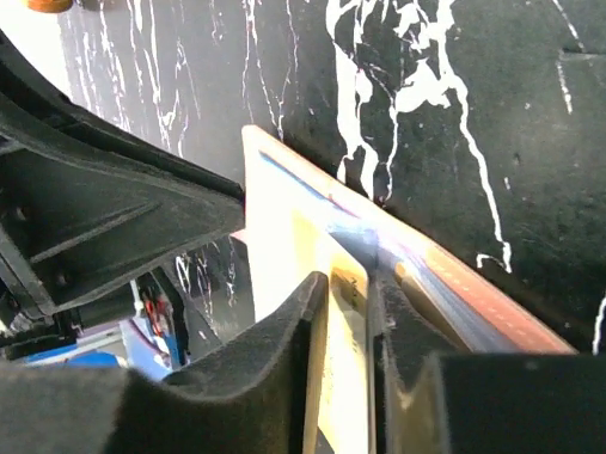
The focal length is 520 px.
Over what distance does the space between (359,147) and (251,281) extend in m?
0.12

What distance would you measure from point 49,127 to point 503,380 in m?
0.20

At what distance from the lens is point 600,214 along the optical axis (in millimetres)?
88

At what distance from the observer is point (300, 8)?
6.35 inches

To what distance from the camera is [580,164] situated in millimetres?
89

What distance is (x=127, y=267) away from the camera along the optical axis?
217 mm

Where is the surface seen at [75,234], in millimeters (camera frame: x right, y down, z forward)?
(-83, 3, 203)

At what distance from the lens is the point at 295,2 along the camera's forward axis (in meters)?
0.16

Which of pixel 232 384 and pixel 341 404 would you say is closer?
pixel 232 384

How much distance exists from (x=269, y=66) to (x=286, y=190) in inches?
1.78

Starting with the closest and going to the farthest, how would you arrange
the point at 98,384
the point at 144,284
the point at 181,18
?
the point at 98,384 → the point at 181,18 → the point at 144,284

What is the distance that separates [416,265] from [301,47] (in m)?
0.08

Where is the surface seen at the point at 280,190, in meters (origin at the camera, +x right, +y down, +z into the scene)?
(-0.008, -0.013, 0.192)

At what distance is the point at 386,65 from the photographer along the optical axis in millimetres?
132

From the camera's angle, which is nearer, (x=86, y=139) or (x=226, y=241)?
(x=86, y=139)

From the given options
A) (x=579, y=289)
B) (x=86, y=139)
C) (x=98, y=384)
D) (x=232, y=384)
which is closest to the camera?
(x=98, y=384)

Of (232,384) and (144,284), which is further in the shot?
(144,284)

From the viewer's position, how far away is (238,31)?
0.670 feet

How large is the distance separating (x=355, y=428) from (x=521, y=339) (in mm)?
88

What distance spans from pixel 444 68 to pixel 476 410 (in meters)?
0.10

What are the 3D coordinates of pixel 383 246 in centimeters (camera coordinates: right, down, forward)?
(2.2, 0.5, 14.3)

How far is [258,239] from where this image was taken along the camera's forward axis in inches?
8.54

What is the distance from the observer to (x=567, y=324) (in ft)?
0.33
